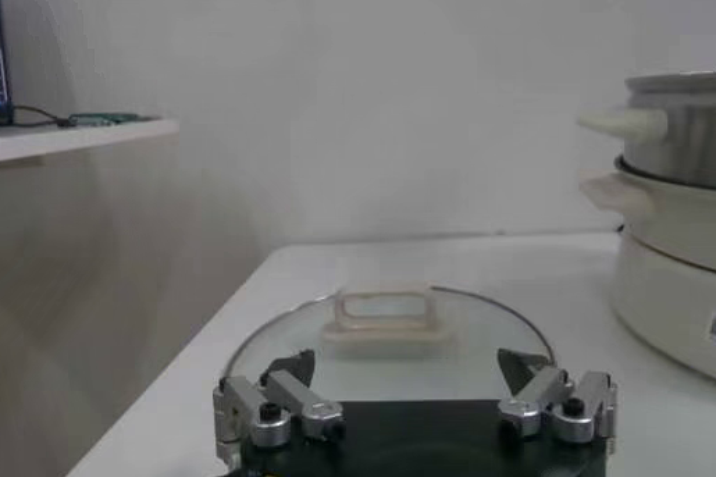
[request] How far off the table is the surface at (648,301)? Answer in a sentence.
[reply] The surface at (648,301) is 47 mm above the table.
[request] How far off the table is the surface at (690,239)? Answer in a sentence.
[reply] The surface at (690,239) is 110 mm above the table.
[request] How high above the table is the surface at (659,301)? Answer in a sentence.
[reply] The surface at (659,301) is 52 mm above the table.
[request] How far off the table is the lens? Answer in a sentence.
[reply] The lens's height over the table is 230 mm.
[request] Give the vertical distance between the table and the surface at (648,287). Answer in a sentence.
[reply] The surface at (648,287) is 59 mm above the table.
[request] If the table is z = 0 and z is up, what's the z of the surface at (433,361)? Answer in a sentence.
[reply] Measured up from the table, the surface at (433,361) is at 0 mm.
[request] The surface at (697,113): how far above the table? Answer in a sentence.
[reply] The surface at (697,113) is 197 mm above the table.
